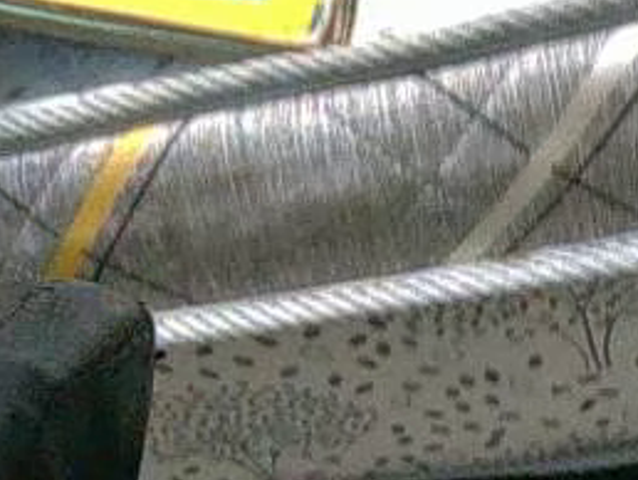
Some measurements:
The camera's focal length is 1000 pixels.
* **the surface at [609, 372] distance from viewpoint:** 0.33 m
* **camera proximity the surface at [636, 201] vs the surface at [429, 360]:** The surface at [636, 201]
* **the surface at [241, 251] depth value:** 0.31 m
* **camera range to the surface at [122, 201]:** 0.31 m
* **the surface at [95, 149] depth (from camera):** 0.31 m
